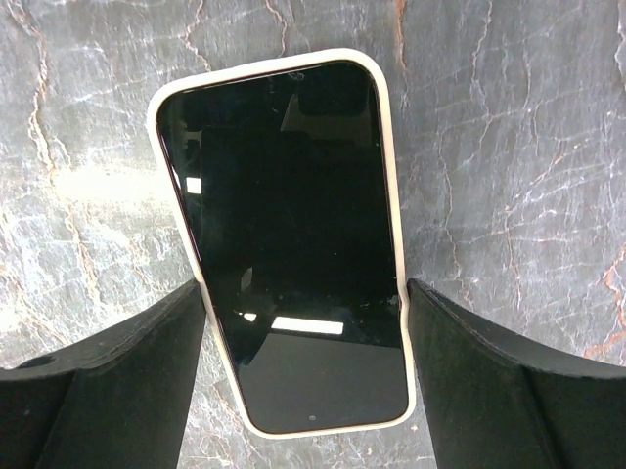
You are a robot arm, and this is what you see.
Relative to the gripper, how far over to the left or right is the phone at 272,149? Measure in millimetres.
Left by 11 mm.
how far till the fingertips are even with the phone at 272,149
Measure in millimetres.
22 mm.
